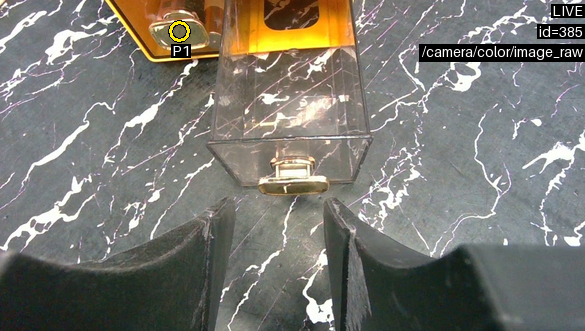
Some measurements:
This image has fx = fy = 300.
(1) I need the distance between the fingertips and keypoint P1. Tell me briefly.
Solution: 0.150 meters, roughly.
